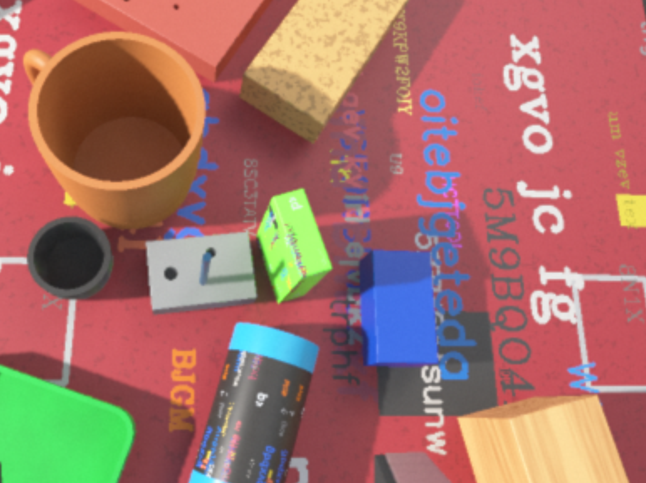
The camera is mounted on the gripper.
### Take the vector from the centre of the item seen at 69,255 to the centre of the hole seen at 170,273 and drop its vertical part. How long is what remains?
Around 5.8 cm.

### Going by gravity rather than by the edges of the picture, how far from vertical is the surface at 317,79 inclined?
Around 90 degrees.

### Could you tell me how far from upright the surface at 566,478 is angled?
Around 90 degrees.

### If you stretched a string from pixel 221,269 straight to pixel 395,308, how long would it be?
Around 10.5 cm.

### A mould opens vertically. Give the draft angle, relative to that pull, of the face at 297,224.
Around 90 degrees.

